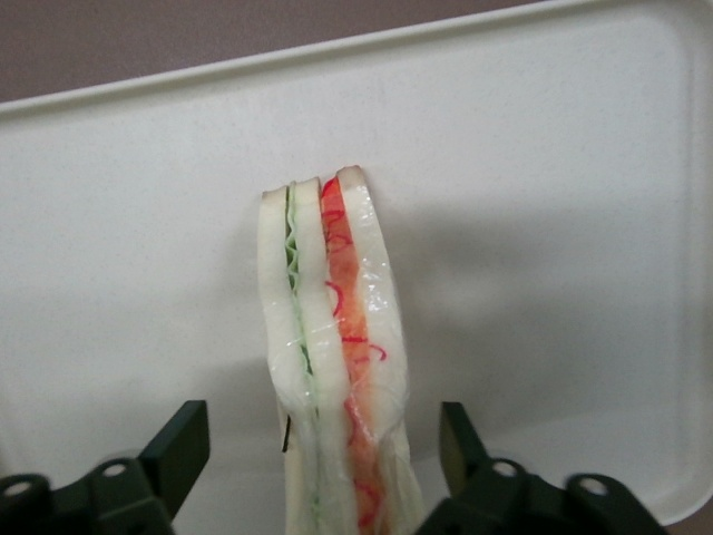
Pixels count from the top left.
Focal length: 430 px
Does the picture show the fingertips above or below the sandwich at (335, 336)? Below
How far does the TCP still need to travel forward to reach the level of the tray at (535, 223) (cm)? 5.1 centimetres
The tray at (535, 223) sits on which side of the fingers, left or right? Right
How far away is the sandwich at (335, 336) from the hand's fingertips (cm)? 3.7 centimetres
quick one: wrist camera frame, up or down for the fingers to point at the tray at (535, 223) Up
